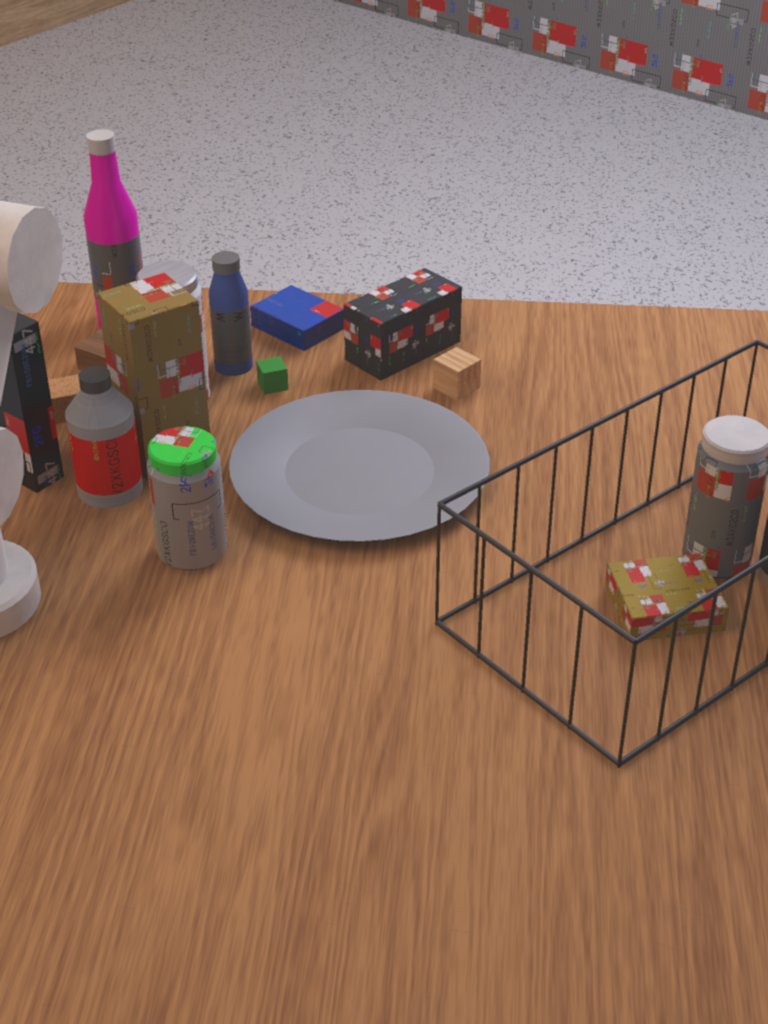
[request] what depth is the block at <456, 373> at
[reply] 1.59 m
[request] Which of these is closer to the viewer: pixel <685, 595> or the box at <297, 317>?
[reply] Pixel <685, 595>
[request] Does pixel <136, 189> appear closer to the camera than the cube at <272, 375> in this picture?
[reply] No
[request] What depth would a depth sensor at the camera report for the plate at <357, 464>?
[reply] 1.51 m
[request] Depth estimate for pixel <313, 458>, please.
[reply] 1.52 m
[request] nearer the camera? pixel <333, 259> or pixel <109, 327>
[reply] Pixel <109, 327>
